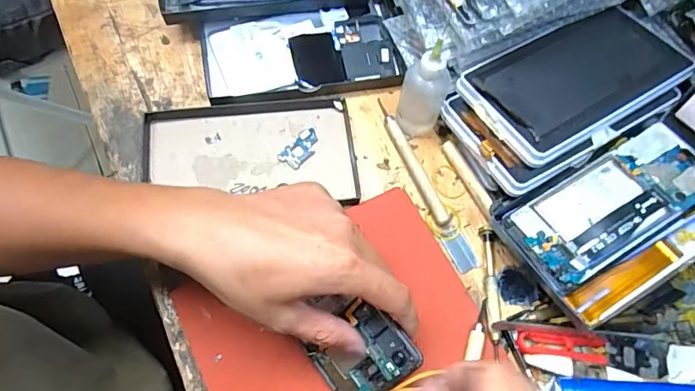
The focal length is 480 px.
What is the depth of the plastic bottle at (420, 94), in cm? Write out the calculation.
Edge pixels: (442, 39), (402, 131)
Real size across the view ≈ 8.1 cm
Apparent size = sqrt((442 - 402)^2 + (131 - 39)^2) = 100 px
Depth = focal length * real size / apparent size = 480 * 8.1 / 100 = 38.9 cm
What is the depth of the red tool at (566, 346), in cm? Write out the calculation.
Edge pixels: (514, 339), (606, 350)
Real size across the view ≈ 6.9 cm
Apparent size = sqrt((606 - 514)^2 + (350 - 339)^2) = 93 px
Depth = focal length * real size / apparent size = 480 * 6.9 / 93 = 35.6 cm
